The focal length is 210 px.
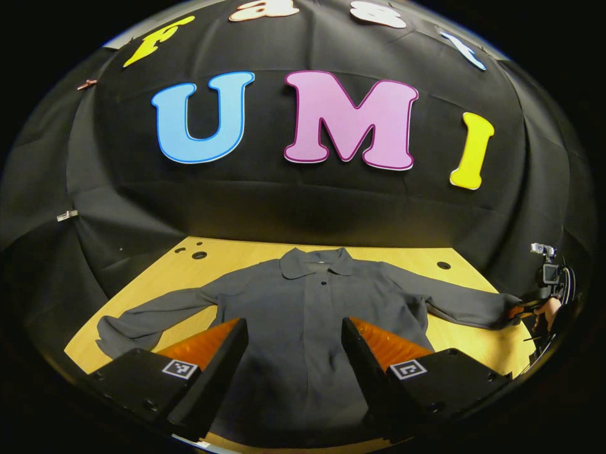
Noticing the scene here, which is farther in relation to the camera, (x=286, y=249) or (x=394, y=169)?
(x=286, y=249)

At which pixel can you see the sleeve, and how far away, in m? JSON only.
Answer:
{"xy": [460, 302], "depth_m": 0.372}

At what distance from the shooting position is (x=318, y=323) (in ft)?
1.134

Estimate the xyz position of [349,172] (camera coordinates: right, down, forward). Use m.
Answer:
(0.128, -0.171, 0.528)

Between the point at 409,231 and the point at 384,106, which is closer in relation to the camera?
the point at 384,106

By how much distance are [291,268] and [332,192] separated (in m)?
0.276

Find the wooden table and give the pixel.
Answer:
(460, 343)

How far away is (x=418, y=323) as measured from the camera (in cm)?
32.1

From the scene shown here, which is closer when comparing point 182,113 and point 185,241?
point 182,113

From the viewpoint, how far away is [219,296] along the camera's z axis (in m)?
0.419

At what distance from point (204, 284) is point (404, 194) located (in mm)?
646

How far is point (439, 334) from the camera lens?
29.7 centimetres

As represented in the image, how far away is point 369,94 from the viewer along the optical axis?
40.0 centimetres

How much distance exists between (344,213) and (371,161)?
0.653ft

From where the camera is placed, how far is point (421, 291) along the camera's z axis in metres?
0.445

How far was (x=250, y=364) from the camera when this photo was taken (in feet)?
0.813

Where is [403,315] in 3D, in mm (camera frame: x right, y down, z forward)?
(220, 215, 358)

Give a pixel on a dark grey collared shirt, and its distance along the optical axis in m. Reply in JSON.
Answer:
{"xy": [302, 302], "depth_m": 0.410}

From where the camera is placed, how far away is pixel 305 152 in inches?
19.50

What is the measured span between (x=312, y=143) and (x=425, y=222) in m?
0.481
